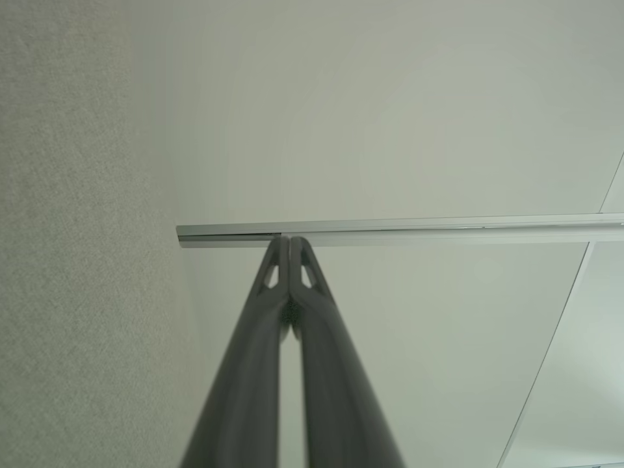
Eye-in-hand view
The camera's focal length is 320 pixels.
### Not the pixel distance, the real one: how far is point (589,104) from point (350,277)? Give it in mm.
It's about 611 millimeters.

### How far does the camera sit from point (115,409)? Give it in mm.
The depth is 250 millimeters.

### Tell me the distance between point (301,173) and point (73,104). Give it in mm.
roughly 495 millimeters

